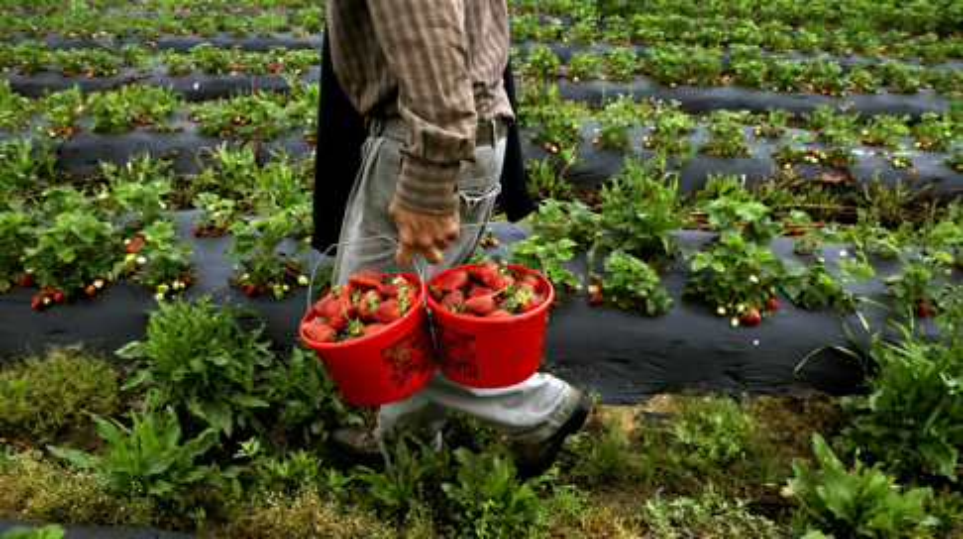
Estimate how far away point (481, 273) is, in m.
1.834
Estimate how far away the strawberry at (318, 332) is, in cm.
164.0
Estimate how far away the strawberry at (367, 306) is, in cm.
166.7
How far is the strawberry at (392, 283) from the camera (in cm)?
174.9
